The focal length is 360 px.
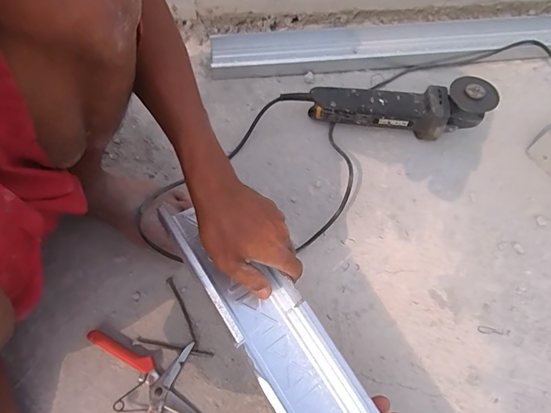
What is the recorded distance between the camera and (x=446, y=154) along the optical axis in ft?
1.942

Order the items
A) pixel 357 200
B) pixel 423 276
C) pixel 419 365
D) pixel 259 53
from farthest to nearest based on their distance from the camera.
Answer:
pixel 259 53 → pixel 357 200 → pixel 423 276 → pixel 419 365

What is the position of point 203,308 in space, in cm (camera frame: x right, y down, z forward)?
(-9.5, 13.4, 47.7)

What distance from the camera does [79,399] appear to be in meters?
0.430

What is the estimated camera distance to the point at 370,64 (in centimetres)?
66.3

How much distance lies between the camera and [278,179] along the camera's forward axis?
564mm

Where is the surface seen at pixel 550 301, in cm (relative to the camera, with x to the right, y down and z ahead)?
(37.8, 13.1, 47.9)

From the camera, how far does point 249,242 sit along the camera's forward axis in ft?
1.083

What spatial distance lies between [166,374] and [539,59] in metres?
0.840

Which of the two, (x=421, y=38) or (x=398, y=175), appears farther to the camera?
(x=421, y=38)

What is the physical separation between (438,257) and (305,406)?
0.293 metres

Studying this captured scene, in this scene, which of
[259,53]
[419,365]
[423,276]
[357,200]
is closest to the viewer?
[419,365]

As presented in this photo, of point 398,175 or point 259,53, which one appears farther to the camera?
point 259,53

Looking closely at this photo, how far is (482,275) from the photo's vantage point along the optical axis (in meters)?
0.497

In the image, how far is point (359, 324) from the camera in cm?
47.0

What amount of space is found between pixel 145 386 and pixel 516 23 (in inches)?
35.23

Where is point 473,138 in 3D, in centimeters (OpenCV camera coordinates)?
(33.8, -11.6, 59.9)

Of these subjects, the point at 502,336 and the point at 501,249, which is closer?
the point at 502,336

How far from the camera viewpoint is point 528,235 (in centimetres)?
52.1

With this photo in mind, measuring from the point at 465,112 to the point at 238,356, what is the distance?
18.85 inches

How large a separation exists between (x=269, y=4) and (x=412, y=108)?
341mm

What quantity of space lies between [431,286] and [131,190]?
0.437 m

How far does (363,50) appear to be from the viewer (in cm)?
67.6
